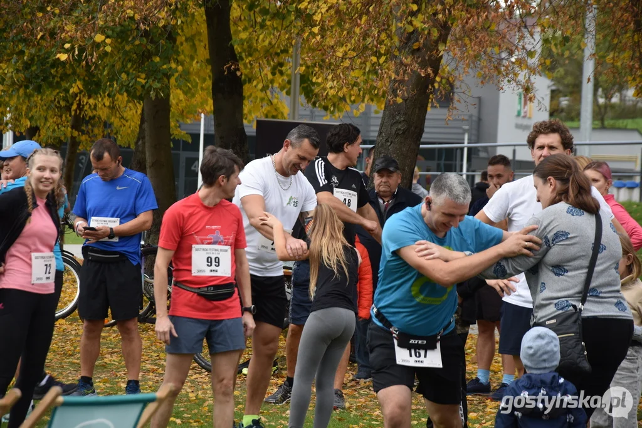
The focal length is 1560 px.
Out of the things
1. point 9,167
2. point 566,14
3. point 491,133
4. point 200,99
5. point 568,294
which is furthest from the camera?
point 491,133

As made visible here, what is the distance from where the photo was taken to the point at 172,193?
81.8ft

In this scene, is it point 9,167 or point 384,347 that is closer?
point 384,347

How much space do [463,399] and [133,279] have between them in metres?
3.89

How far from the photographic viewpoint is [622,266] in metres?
10.7

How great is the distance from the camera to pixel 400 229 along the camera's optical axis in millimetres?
8610

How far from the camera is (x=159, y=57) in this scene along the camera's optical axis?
22.5m

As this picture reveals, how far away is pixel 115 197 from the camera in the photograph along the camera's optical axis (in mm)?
13332

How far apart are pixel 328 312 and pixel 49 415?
10.1 feet

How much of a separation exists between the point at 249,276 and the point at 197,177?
5672cm

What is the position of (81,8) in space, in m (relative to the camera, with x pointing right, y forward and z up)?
(-3.29, 21.36, 2.82)

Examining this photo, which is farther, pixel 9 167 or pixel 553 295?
pixel 9 167

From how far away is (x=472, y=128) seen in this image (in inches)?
2882

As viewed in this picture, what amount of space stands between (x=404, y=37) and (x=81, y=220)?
5.91 metres

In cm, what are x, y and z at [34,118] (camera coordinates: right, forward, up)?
(-582, 3154, 194)

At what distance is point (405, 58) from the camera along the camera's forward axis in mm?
16850

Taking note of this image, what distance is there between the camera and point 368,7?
679 inches

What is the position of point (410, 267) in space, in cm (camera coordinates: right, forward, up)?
(51, 878, -30)

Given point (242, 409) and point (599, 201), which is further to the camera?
point (242, 409)

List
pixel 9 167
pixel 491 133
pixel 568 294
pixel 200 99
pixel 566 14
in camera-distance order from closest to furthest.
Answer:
pixel 568 294, pixel 9 167, pixel 566 14, pixel 200 99, pixel 491 133

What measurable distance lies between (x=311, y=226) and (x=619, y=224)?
6.79 feet

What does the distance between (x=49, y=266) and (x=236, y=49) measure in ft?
58.7

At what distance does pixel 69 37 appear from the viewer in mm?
20506
